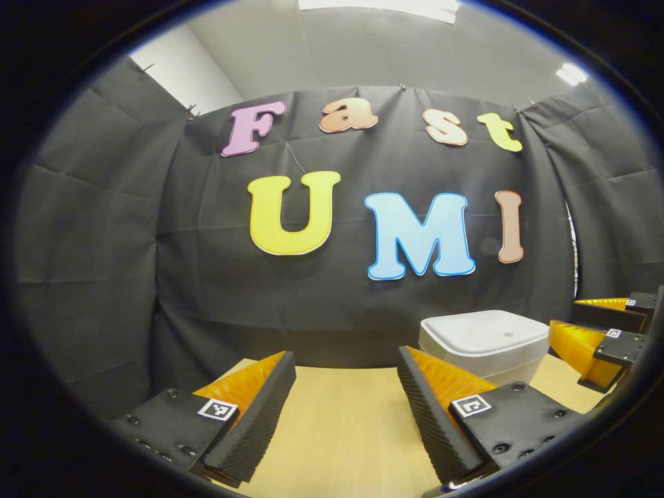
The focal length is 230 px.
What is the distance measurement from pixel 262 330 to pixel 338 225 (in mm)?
519

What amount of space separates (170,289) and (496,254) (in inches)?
51.69

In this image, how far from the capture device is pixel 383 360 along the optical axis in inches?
28.29

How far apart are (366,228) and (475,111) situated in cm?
87.0

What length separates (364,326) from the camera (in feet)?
2.396

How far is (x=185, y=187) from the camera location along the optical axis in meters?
0.794

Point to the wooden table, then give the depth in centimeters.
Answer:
(343, 422), 38.1 centimeters

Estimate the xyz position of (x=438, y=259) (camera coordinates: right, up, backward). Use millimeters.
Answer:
(358, -39, -680)

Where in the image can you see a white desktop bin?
(489, 339)

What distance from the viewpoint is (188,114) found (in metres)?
0.883

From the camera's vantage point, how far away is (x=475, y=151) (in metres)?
0.672

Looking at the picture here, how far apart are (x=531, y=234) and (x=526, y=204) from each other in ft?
0.473

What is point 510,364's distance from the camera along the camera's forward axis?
212 millimetres

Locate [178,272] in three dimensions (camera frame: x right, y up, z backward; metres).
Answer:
(-0.650, -0.104, -0.766)

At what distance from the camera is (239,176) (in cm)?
79.3

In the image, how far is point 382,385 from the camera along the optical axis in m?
0.555
